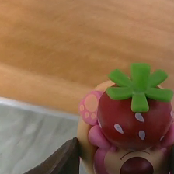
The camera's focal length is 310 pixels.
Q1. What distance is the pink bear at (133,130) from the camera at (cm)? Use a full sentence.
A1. The distance between the lens and the pink bear at (133,130) is 11.5 cm.

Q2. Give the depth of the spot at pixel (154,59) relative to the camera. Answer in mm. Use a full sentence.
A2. In this image, the depth of the spot at pixel (154,59) is roughly 210 mm.

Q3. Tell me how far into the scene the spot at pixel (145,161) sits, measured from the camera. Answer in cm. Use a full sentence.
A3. The camera is separated from the spot at pixel (145,161) by 12.5 cm.

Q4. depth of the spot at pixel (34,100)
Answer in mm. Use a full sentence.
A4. The range from the camera to the spot at pixel (34,100) is 200 mm.

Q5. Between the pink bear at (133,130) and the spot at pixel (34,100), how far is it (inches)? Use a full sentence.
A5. The estimated distance from the pink bear at (133,130) to the spot at pixel (34,100) is 3.9 in.

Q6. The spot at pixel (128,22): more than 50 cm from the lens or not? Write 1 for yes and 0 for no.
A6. 0

